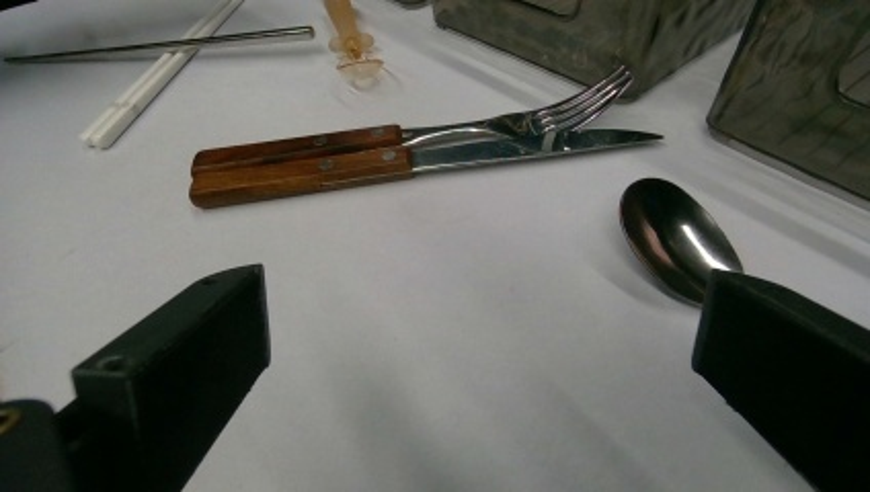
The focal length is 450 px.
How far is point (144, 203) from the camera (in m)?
0.20
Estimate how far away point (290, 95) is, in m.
0.25
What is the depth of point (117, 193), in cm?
21.2
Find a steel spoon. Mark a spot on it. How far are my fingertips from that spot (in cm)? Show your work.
Where the fingertips would meet: at (469, 272), depth: about 11.2 cm
Steel spoon: at (680, 234), depth: about 14.1 cm
Ahead = object depth - fingertip depth = 14.1 - 11.2 = 2.9 cm
Right of the fingertips: about 6.9 cm
Down from the fingertips: about -1.0 cm
Straight-line distance = sqrt(ahead^2 + right^2 + down^2) = sqrt(2.9^2 + 6.9^2 + (-1.0)^2) = 7.6 cm
